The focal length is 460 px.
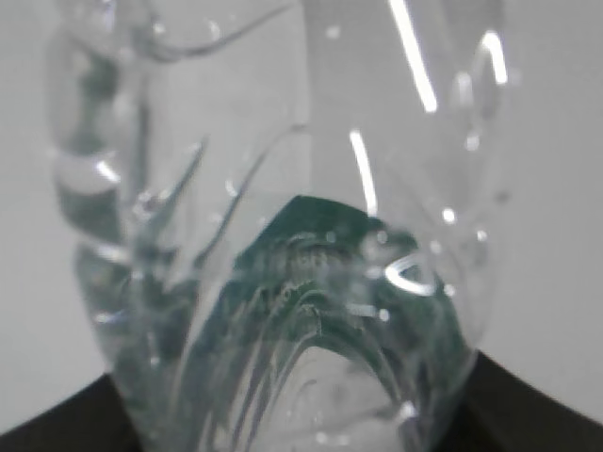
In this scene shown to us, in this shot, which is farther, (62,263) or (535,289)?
(62,263)

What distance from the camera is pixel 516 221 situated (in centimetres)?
37.6

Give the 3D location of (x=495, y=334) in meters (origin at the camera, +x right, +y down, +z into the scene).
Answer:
(0.154, 0.101, 0.373)

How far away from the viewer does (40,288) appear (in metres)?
0.45

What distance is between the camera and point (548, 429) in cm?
6.3

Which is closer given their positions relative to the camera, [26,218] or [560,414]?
[560,414]

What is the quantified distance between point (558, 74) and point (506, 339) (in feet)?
0.70

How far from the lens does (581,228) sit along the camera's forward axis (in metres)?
0.36

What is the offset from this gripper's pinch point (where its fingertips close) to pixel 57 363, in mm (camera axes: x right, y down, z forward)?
(-244, 128, 344)

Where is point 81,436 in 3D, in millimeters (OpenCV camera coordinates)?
(-30, 30, 62)

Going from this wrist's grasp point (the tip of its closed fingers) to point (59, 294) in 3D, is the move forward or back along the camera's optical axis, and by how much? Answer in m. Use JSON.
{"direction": "forward", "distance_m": 0.336}

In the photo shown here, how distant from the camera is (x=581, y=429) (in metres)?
0.06

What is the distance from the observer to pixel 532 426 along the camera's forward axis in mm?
64

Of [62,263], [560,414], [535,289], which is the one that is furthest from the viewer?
[62,263]

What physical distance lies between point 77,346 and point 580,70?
514 mm

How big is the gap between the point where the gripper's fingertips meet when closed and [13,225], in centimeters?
39.1

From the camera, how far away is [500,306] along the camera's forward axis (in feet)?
1.23

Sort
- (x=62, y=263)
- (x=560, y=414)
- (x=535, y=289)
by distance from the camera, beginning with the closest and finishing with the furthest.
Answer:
(x=560, y=414), (x=535, y=289), (x=62, y=263)

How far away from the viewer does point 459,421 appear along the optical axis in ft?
0.24

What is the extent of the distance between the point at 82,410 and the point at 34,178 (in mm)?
412

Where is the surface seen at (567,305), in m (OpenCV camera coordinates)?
(0.204, 0.074, 0.359)

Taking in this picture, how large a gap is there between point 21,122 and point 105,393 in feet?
1.34

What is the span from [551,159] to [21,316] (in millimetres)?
485

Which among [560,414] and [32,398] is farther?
[32,398]

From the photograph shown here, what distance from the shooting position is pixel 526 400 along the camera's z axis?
7.3 cm

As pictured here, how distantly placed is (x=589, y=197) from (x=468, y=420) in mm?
355

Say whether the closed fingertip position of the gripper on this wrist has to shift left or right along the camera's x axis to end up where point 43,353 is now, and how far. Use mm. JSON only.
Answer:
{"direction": "left", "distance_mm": 257}
